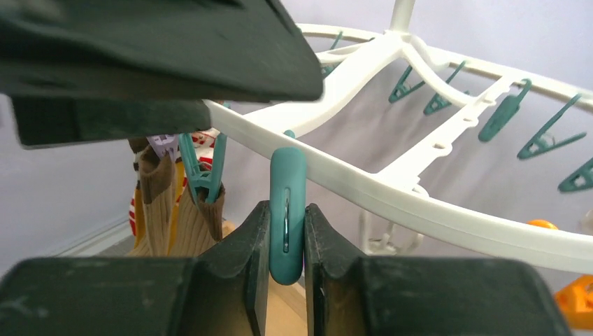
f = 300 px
<question>Looking at this photo, what's the depth of the spot at [205, 185]?</question>
<answer>20.0 cm</answer>
<question>Now determine: the spot at [479, 54] or the spot at [77, 125], which is farther from the camera?</question>
<answer>the spot at [479, 54]</answer>
<question>how much behind the spot at [294, 180] is the spot at [91, 247]</question>
<answer>43.9 cm</answer>
<question>So how far away from us is the spot at [578, 256] in this picture?</question>
<answer>10.4 cm</answer>
<question>Under 20 cm from the camera, the spot at [450, 236]? Yes or no?</question>
<answer>yes</answer>
